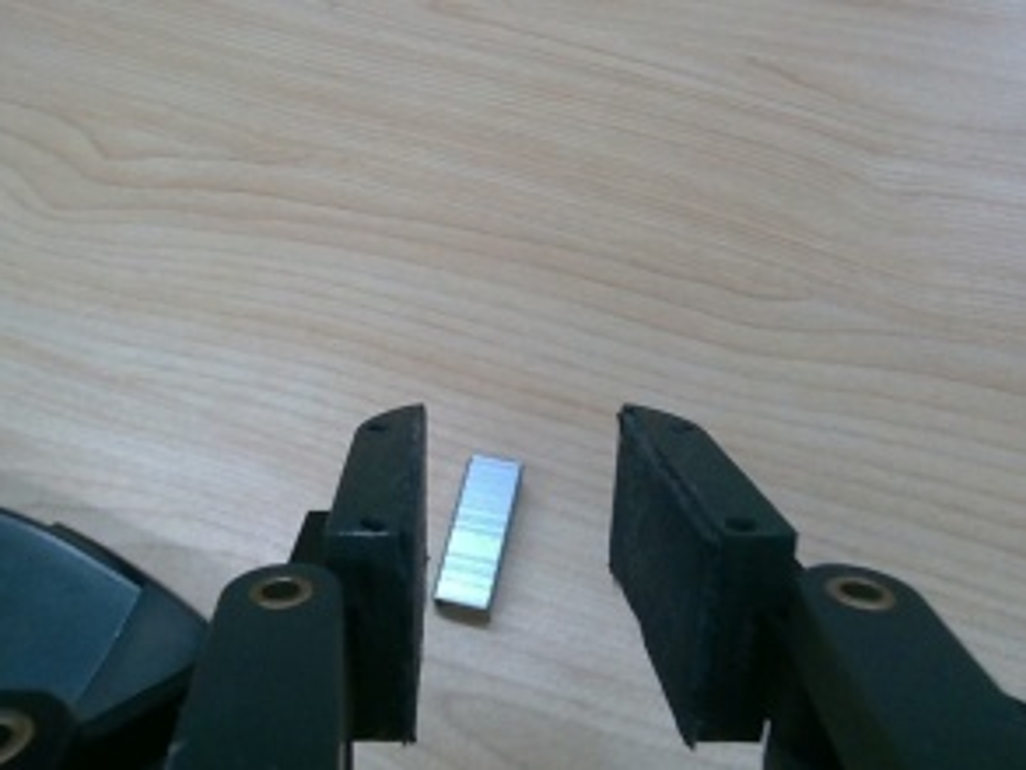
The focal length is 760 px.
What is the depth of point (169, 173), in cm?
24.6
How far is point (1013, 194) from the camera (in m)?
0.217
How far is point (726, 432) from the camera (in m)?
0.187
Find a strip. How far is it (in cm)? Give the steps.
Pixel: (481, 533)
Edges: (461, 608), (496, 458)
Size in the image = √((496 - 461)² + (608 - 458)²) = 154 px
Actual size ≈ 3.5 cm
Distance = focal length × actual size / size in the image = 760 × 3.5 / 154 = 17.3 cm
